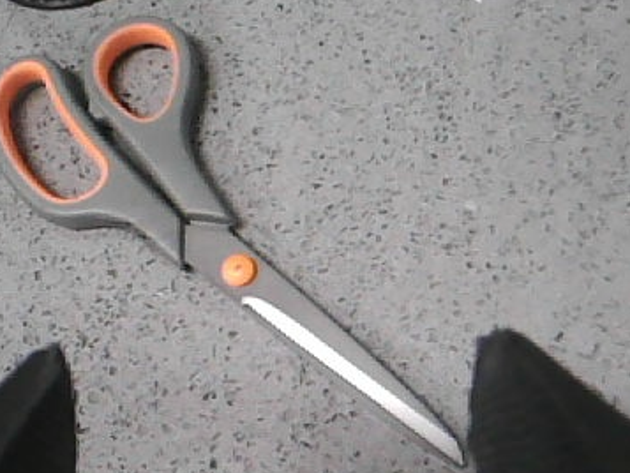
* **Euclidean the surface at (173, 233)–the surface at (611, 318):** 0.128 metres
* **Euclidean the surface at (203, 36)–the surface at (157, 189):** 0.070 metres
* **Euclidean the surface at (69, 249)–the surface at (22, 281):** 0.018 metres
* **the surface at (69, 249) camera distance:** 0.277 metres
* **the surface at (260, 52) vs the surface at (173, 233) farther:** the surface at (260, 52)
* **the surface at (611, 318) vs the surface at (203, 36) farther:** the surface at (203, 36)
